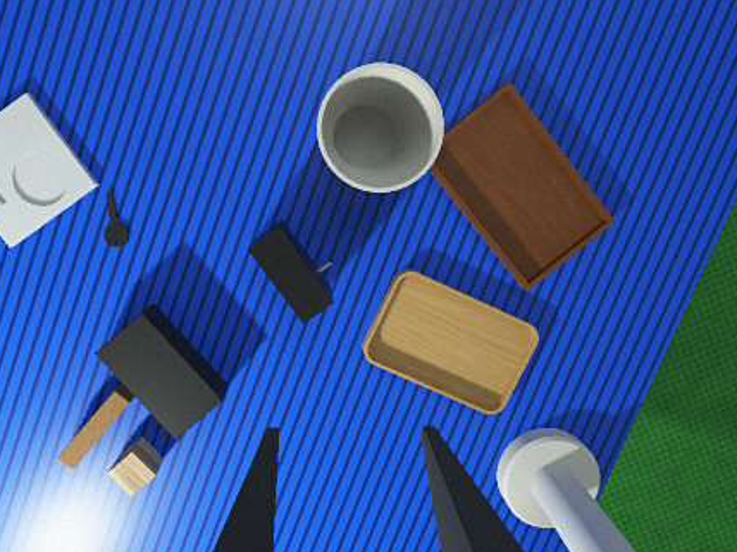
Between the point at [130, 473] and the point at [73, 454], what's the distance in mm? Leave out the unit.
50
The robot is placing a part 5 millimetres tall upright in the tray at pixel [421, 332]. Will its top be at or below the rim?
yes
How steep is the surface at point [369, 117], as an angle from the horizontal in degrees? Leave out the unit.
1
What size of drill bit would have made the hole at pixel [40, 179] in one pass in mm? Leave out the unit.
46
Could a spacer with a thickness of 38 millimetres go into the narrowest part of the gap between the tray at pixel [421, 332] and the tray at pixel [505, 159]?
no
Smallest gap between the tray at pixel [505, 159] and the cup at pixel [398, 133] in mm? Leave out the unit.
18
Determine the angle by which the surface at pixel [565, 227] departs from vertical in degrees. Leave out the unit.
90
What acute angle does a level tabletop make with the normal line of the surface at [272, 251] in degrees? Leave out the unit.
90
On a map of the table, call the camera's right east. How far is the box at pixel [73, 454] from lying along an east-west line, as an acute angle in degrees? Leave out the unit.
48
